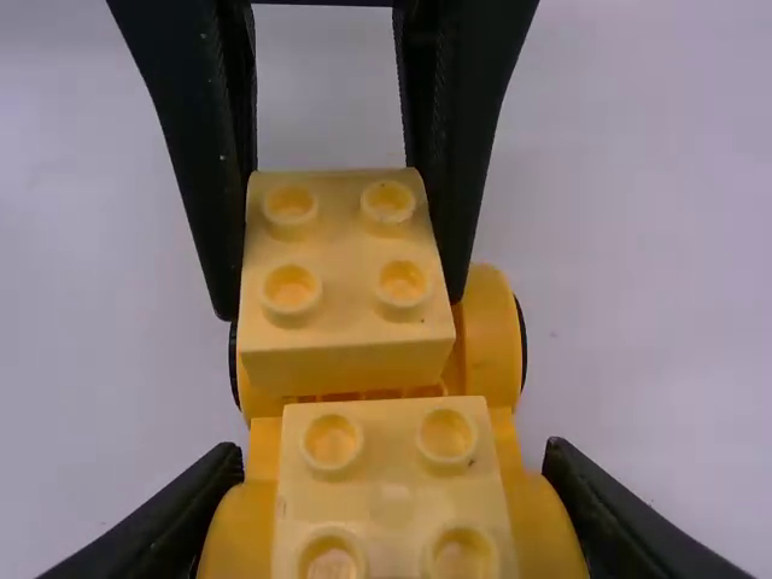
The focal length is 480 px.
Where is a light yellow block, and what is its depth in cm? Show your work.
Pixel: (390, 491)
Edges: (278, 487), (502, 487)
Size in the image = 502 − 278 = 224 px
True size ≈ 3.2 cm
Distance = focal length × true size / size in the image = 480 × 3.2 / 224 = 6.9 cm
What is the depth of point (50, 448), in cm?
10.8
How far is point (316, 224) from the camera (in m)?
0.081
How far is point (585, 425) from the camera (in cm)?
11.8
